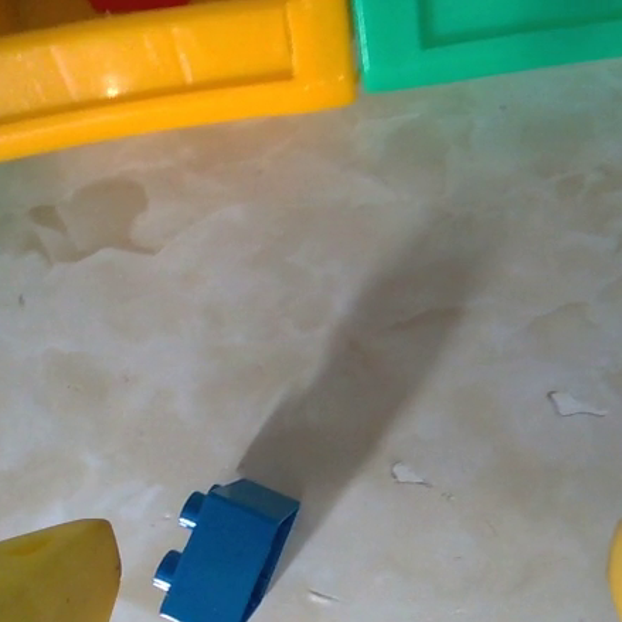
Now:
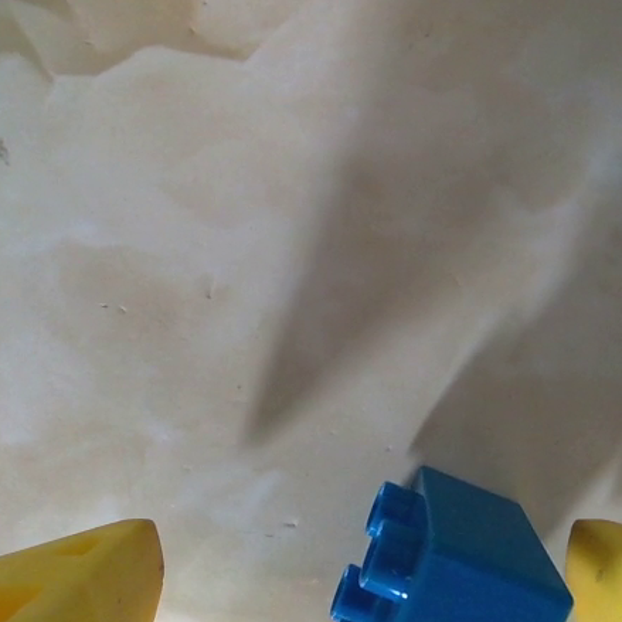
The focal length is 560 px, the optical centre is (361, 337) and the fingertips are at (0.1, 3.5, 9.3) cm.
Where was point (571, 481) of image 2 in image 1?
[332, 487]
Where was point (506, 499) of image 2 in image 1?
[291, 498]
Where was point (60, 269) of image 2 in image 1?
[45, 365]
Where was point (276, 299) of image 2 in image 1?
[165, 382]
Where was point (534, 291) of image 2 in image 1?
[307, 374]
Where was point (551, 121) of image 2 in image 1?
[313, 284]
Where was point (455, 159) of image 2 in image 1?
[263, 304]
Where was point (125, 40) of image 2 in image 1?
[93, 244]
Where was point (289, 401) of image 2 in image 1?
[169, 441]
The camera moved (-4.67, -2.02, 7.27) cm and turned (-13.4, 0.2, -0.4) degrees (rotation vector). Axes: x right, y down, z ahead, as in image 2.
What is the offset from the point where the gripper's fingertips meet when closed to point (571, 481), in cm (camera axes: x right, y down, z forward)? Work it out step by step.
Match in image 1: (332, 487)
Lens distortion: small
Without the rotation = (332, 487) rotated by (13.4, -0.2, 0.4) degrees = (330, 352)
Disparity in x = 330 − 571 = -241 px
Pixels from centre = 330 − 361 = -31 px
Depth = (focal length × move right − pixels from centre × move ahead) ÷ disparity = (560 × (-4.67) − (-31) × 7.27) ÷ (-241) = (-2615.2 − (-225.37)) ÷ (-241) = -2389.83 ÷ (-241) = 9.9 cm
Right of the camera = (x − centre x) × depth ÷ focal length = (571 − 361) × 9.9 ÷ 560 = 3.7 cm
Down from the camera = (y − centre y) × depth ÷ focal length = (481 − 337) × 9.9 ÷ 560 = 2.5 cm
Offset = (right, down, depth) − fingertips = (3.7, 2.5, 9.9) − (0.1, 3.5, 9.3) = (3.6, -1.0, 0.6) cm
Between the fingers? maybe
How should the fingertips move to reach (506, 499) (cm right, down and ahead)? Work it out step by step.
Match in image 1: (291, 498)
Lens distortion: small
Without the rotation = (291, 498) rotated by (13.4, -0.2, 0.4) degrees = (291, 362)
Disparity in x = 291 − 506 = -215 px
Pixels from centre = 291 − 361 = -70 px
Depth = (focal length × move right − pixels from centre × move ahead) ÷ disparity = (560 × (-4.67) − (-70) × 7.27) ÷ (-215) = (-2615.2 − (-508.9)) ÷ (-215) = -2106.3 ÷ (-215) = 9.8 cm
Right of the camera = (x − centre x) × depth ÷ focal length = (506 − 361) × 9.8 ÷ 560 = 2.5 cm
Down from the camera = (y − centre y) × depth ÷ focal length = (499 − 337) × 9.8 ÷ 560 = 2.8 cm
Offset = (right, down, depth) − fingertips = (2.5, 2.8, 9.8) − (0.1, 3.5, 9.3) = (2.4, -0.7, 0.5) cm
Between the fingers? maybe
